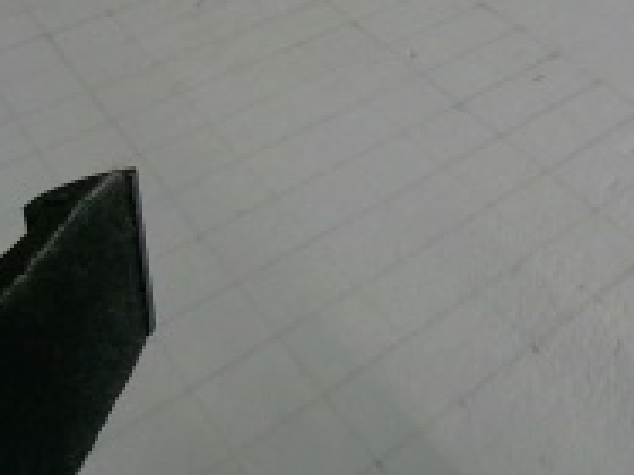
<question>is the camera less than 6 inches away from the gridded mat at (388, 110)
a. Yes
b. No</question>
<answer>b.</answer>
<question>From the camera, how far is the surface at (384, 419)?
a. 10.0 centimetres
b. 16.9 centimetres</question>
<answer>b.</answer>
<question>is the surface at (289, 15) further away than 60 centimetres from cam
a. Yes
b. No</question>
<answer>b.</answer>
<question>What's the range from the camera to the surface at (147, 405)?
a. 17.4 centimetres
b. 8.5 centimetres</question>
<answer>a.</answer>
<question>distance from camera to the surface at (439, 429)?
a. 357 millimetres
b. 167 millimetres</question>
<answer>b.</answer>
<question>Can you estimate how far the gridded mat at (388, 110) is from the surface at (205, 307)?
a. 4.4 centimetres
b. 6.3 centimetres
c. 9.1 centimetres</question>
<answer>c.</answer>
